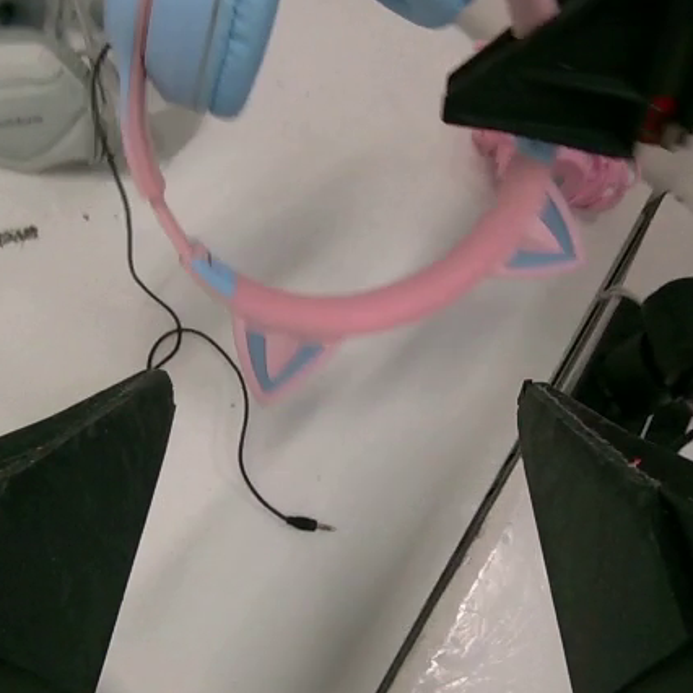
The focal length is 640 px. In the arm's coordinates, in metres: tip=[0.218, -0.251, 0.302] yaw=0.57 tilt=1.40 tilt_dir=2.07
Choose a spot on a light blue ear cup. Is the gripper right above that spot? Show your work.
Light blue ear cup: at (213, 15)
Spot straight below the gripper: (181, 563)
Offset right in the image ~ -0.045 m (measured in the arm's xy plane; from this camera angle, the point appears right of the landing spot)
Offset up in the image ~ 0.118 m
Image right, in the arm's axes = (cos(yaw), sin(yaw)) = (cos(0.57), sin(0.57)) = (0.842, 0.540)
Image up, in the arm's axes = (-sin(yaw), cos(yaw)) = (-0.540, 0.842)
Move = offset right * image right + offset up * image up = -0.045 * (0.842, 0.540) + 0.118 * (-0.540, 0.842) = (-0.102, 0.075) m
New position = tip + move = (0.218, -0.251) + (-0.102, 0.075) = (0.116, -0.176) m
Length of the move = sqrt((-0.102)**2 + 0.075**2) = 0.127 m
Lined up (within 0.02 m)? 0.127 >= 0.02, so no
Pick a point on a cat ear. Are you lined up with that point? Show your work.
Cat ear: at (275, 360)
Spot straight below the gripper: (181, 563)
Offset right in the image ~ 0.012 m
Offset up in the image ~ 0.067 m
Image right, in the arm's axes = (cos(yaw), sin(yaw)) = (cos(0.57), sin(0.57)) = (0.842, 0.540)
Image up, in the arm's axes = (-sin(yaw), cos(yaw)) = (-0.540, 0.842)
Move = offset right * image right + offset up * image up = 0.012 * (0.842, 0.540) + 0.067 * (-0.540, 0.842) = (-0.026, 0.063) m
New position = tip + move = (0.218, -0.251) + (-0.026, 0.063) = (0.192, -0.188) m
Length of the move = sqrt((-0.026)**2 + 0.063**2) = 0.068 m
Lined up (within 0.02 m)? 0.068 >= 0.02, so no
